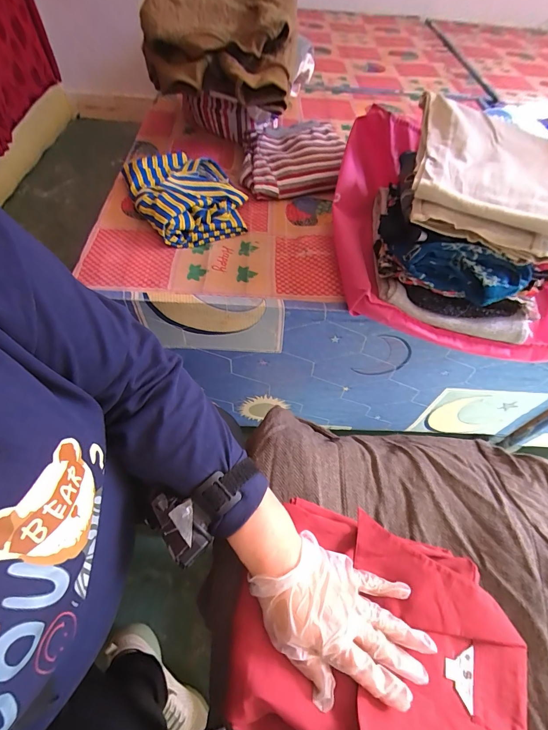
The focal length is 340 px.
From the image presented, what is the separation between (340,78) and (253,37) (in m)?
0.62

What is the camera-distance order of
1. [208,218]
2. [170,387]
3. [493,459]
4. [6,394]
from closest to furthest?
[6,394]
[170,387]
[493,459]
[208,218]

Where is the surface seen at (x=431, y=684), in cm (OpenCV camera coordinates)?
(15.5, 31.6, 31.6)

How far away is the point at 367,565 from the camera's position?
0.37m

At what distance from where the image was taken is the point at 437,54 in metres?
1.25

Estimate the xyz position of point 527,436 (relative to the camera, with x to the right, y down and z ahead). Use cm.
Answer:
(61.6, 18.1, 85.3)

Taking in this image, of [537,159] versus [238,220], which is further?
[238,220]

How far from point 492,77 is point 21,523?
1655mm

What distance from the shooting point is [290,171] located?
0.71 m

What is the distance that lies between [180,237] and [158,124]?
0.51 m

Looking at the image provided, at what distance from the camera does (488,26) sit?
1413 millimetres

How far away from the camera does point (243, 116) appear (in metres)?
0.79

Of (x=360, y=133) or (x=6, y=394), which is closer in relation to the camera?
(x=6, y=394)

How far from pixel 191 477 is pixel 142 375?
0.353 feet

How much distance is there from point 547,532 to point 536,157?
0.50m

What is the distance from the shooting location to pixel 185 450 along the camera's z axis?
1.028ft

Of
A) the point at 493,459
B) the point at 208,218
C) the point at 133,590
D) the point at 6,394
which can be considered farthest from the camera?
the point at 133,590

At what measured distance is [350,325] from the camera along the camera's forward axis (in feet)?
1.85

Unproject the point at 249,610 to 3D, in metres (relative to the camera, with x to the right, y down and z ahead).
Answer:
(-0.024, 0.243, 0.313)

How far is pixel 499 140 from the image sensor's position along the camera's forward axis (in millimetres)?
527

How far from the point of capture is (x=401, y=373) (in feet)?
2.19

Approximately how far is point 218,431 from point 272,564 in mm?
136
